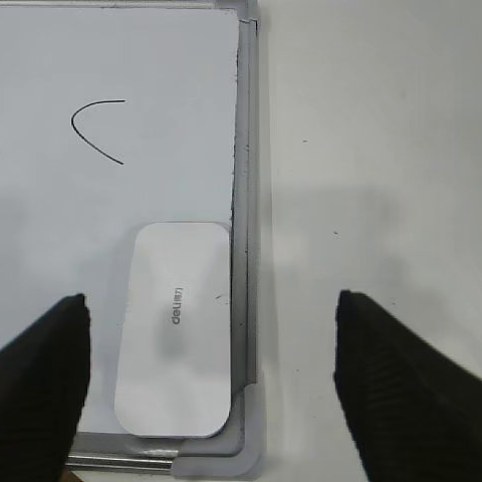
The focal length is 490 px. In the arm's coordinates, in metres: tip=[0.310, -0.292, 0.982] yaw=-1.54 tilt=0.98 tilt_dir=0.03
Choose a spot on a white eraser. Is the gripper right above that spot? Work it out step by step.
White eraser: at (175, 327)
Where the gripper would land: (206, 428)
Offset right in the image ≈ -0.017 m
Offset up in the image ≈ 0.053 m
Image right, in the arm's axes = (cos(yaw), sin(yaw)) = (cos(-1.54), sin(-1.54)) = (0.031, -1.000)
Image up, in the arm's axes = (-sin(yaw), cos(yaw)) = (1.000, 0.031)
Move = offset right × image right + offset up × image up = -0.017 × (0.031, -1.000) + 0.053 × (1.000, 0.031) = (0.052, 0.019) m
Target = tip + move = (0.310, -0.292) + (0.052, 0.019) = (0.362, -0.273) m
Length of the move = √(0.052² + 0.019²) = 0.055 m
Lined up (within 0.02 m)? 0.055 ≥ 0.02, so no
